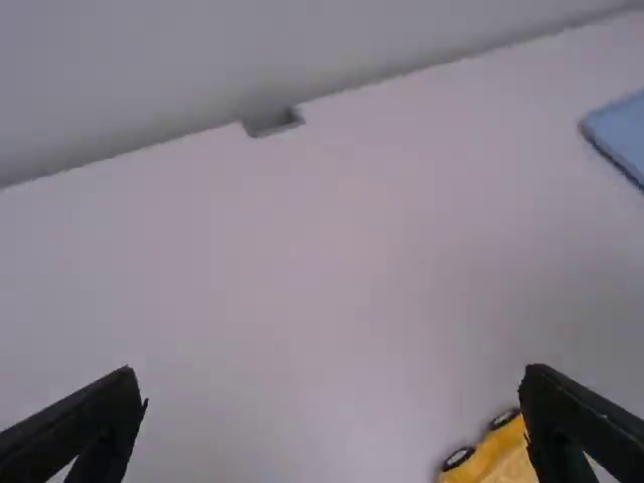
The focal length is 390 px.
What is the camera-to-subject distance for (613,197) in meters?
0.448

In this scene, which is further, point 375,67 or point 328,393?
point 375,67

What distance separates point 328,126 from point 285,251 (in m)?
0.169

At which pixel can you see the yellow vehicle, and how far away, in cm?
(483, 462), 26.2 cm

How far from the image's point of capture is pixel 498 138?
1.544 feet

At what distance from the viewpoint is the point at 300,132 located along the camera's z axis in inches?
16.94

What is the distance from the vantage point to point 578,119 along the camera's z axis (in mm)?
512

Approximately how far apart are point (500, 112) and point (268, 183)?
31.7 cm

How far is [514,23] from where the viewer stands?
1.877ft

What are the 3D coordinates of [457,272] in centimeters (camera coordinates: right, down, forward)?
(11.9, 2.5, 36.8)

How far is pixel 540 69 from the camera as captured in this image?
55.7 cm

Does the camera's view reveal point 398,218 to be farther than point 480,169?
No

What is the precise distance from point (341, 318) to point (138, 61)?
0.286 meters

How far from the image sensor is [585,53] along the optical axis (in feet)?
1.955

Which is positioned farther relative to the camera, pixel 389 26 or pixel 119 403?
pixel 389 26

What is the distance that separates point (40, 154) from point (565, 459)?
1.469 ft

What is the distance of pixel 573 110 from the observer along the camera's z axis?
0.520 metres

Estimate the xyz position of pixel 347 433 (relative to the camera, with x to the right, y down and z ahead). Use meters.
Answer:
(0.012, 0.137, 0.286)
